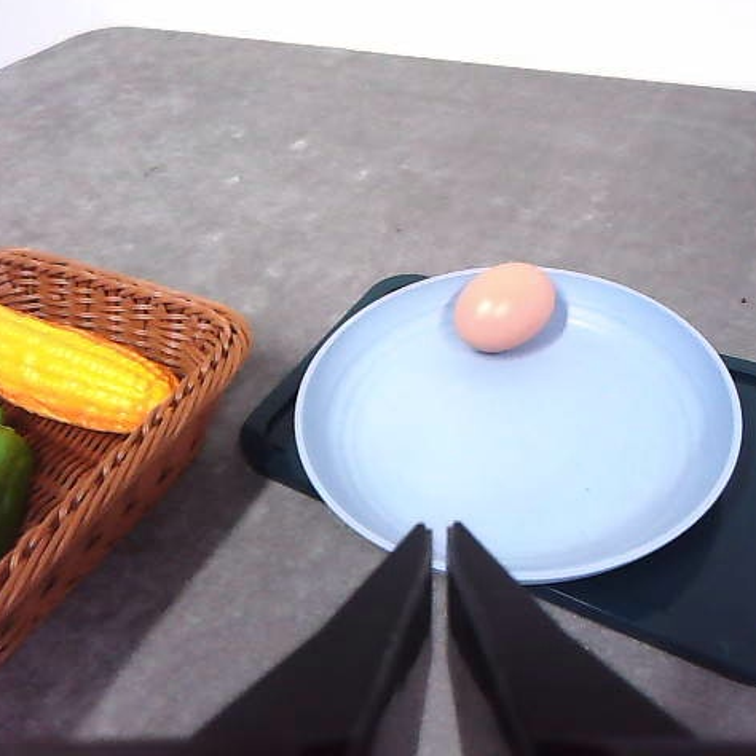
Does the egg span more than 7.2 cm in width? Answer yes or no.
No.
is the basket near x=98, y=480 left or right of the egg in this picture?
Left.
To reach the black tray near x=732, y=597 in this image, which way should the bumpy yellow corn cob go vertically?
Down.
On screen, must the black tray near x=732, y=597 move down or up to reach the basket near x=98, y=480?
Up.
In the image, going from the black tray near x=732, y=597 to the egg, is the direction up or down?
Up.
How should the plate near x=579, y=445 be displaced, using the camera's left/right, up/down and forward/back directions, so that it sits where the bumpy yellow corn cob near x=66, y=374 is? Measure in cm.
23.8 cm to the left; 3.3 cm up; 0.2 cm forward.
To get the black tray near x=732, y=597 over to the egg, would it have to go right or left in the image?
Left.
